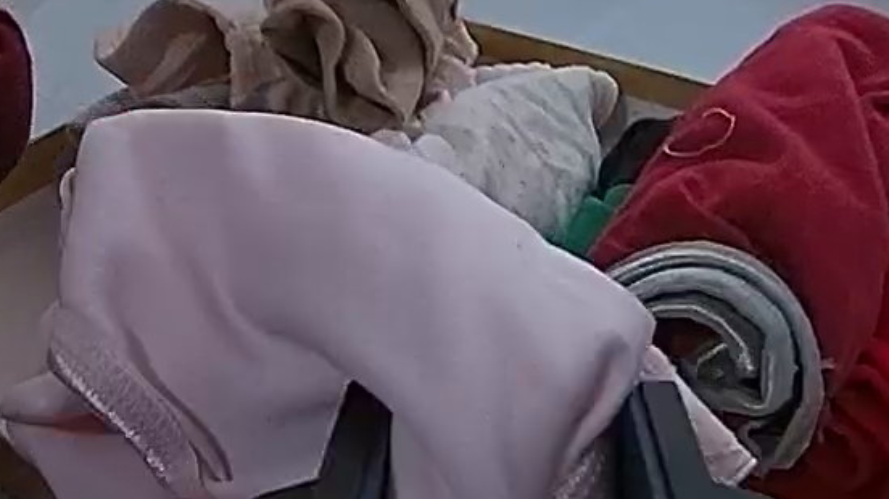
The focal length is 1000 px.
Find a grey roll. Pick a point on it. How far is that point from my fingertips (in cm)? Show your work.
Where the fingertips would meet: at (507, 431), depth: about 12.9 cm
Grey roll: at (715, 319), depth: about 17.8 cm
Forward = object depth - fingertip depth = 17.8 - 12.9 = 4.9 cm
Right of the fingertips: about 3.8 cm
Down from the fingertips: about -0.7 cm
Straight-line distance = sqrt(forward^2 + right^2 + down^2) = sqrt(4.9^2 + 3.8^2 + (-0.7)^2) = 6.2 cm
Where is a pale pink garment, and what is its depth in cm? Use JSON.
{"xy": [316, 319], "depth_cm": 11.2}
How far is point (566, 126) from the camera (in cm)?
29.3
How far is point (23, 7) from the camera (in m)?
0.517
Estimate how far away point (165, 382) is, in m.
0.117
